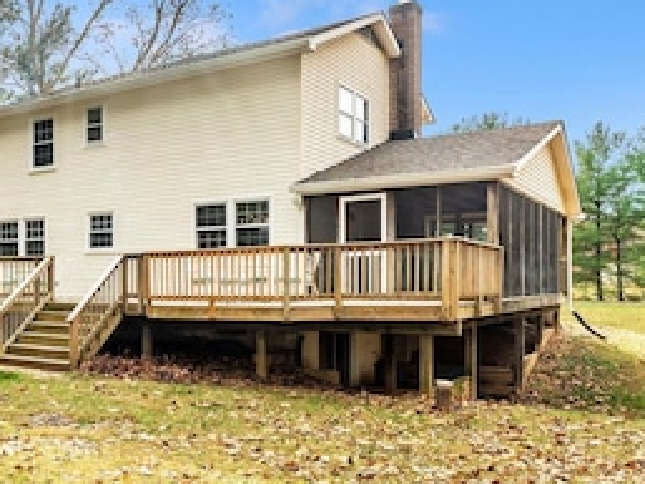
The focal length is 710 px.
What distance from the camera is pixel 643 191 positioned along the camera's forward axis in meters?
45.2

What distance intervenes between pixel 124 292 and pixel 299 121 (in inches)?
195

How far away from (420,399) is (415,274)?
6.54 ft

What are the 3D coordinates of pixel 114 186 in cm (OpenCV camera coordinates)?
(-496, -133, 1643)

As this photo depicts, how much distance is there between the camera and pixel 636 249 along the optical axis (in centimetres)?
4495

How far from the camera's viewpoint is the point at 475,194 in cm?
1570

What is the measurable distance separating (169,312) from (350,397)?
3.64 metres

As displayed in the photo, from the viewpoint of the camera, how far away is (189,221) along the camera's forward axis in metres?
15.7

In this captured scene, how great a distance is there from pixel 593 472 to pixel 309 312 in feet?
16.7

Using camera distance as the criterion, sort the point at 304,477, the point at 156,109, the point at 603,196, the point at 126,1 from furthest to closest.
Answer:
the point at 603,196, the point at 126,1, the point at 156,109, the point at 304,477

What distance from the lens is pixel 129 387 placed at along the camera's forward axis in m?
11.0

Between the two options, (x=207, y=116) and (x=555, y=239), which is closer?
(x=207, y=116)

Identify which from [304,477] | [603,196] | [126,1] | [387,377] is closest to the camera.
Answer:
[304,477]

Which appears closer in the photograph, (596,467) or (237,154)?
(596,467)

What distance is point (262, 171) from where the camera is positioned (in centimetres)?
1517

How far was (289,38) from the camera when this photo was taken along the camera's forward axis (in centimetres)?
1509

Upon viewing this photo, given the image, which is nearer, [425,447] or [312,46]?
[425,447]

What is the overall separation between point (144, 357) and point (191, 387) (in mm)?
2196

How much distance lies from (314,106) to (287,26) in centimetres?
701

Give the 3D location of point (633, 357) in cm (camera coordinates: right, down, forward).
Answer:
(769, 311, 2124)

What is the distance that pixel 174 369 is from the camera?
12992 millimetres

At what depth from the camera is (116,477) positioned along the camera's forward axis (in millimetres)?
6235

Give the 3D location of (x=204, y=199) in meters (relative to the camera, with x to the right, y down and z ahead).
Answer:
(-2.65, -0.93, 15.61)
